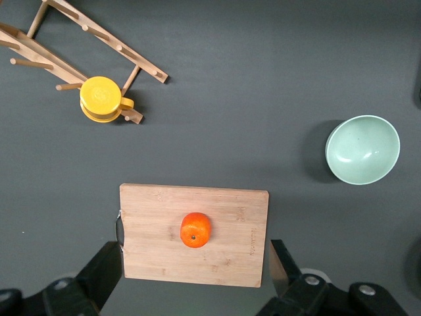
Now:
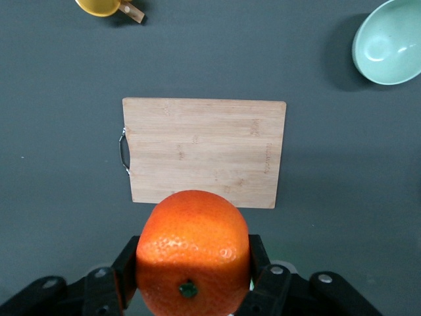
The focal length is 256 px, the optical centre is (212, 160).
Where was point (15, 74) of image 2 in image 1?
[25, 161]
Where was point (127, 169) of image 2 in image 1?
[121, 246]
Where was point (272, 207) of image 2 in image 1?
[258, 285]
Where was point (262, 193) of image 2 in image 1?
[248, 273]
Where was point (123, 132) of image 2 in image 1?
[119, 214]
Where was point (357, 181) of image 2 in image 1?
[338, 263]
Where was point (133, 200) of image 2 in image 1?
[126, 276]
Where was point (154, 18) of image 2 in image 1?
[151, 118]
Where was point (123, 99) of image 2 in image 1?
[121, 186]
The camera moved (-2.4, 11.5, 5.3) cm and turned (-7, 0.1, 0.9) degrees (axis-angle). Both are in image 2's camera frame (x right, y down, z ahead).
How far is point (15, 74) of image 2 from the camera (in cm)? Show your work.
In image 1: (25, 161)
Lens distortion: small
With the camera's turn undone = (25, 161) rotated by (7, -0.1, -0.9) degrees = (23, 133)
Parallax in y = 133 - 74 = 59 px
Pixels from centre = 133 - 160 = -27 px
Depth = (focal length × move down - pixels from centre × move ahead) / parallax = (256 × 11.5 - (-27) × 5.3) / 59 = (2944 - (-143.1)) / 59 = 3087.1 / 59 = 52.3 cm
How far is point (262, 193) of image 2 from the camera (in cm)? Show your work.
In image 1: (248, 273)
Lens distortion: small
With the camera's turn undone = (248, 273) rotated by (7, -0.1, -0.9) degrees = (247, 237)
Parallax in y = 237 - 193 = 44 px
Pixels from centre = 237 - 160 = 77 px
Depth = (focal length × move down - pixels from centre × move ahead) / parallax = (256 × 11.5 - 77 × 5.3) / 44 = (2944 - 408.1) / 44 = 2535.9 / 44 = 57.6 cm
